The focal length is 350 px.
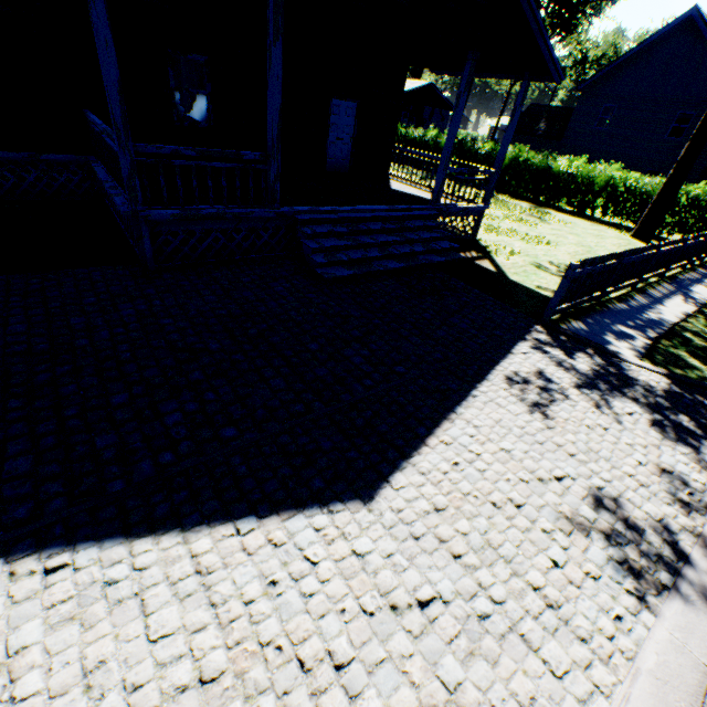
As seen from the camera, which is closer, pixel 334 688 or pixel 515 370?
pixel 334 688

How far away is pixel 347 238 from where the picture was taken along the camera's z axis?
8.08m

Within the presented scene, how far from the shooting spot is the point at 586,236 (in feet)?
49.1

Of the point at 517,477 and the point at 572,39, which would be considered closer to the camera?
the point at 517,477

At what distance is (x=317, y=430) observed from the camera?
13.0 ft

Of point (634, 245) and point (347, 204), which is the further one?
point (634, 245)

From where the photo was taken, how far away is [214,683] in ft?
6.97

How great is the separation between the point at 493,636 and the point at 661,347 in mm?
6900

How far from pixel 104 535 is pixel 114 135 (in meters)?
6.29

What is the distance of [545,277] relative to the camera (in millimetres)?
9648

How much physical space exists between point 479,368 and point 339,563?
367 centimetres

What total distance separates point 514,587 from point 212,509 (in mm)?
2560

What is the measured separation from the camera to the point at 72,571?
2527 millimetres

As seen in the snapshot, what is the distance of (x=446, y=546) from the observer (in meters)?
3.02

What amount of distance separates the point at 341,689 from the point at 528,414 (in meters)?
3.65

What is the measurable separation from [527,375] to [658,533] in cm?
247

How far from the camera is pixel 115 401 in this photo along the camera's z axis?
3891mm

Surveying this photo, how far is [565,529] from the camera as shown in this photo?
10.9 feet

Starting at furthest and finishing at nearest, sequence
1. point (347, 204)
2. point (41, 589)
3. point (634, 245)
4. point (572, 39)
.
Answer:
point (572, 39) → point (634, 245) → point (347, 204) → point (41, 589)

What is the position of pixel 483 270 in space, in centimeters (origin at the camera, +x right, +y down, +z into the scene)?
(346, -222, 942)

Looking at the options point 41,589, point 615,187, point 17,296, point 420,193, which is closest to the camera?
point 41,589

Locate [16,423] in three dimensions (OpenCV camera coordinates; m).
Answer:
(-3.32, 0.69, 3.48)

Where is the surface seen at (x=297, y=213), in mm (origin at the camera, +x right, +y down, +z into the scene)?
(-1193, -2990, 7562)
